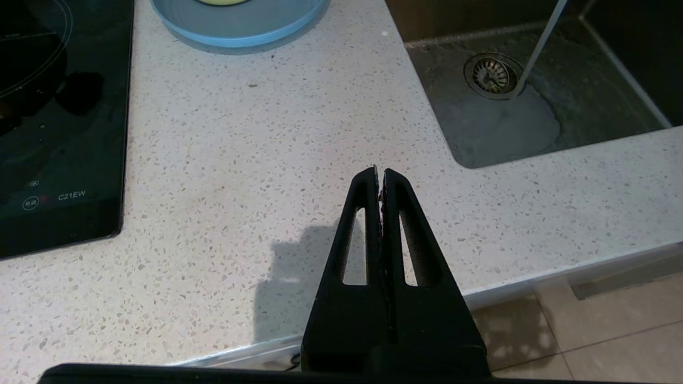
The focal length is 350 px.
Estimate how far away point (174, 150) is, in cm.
31.2
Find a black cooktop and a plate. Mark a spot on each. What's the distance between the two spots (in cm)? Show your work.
Black cooktop: at (65, 36), depth ≈ 36.7 cm
Plate: at (252, 23), depth ≈ 37.7 cm
Gap in the image plane ≈ 19.7 cm
Depth gap = 37.7 - 36.7 = 1.0 cm
Total distance = √(gap in the image plane² + depth gap²) = √(19.7² + 1.0²) = 19.7 cm
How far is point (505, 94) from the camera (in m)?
0.652
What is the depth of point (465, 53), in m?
0.690
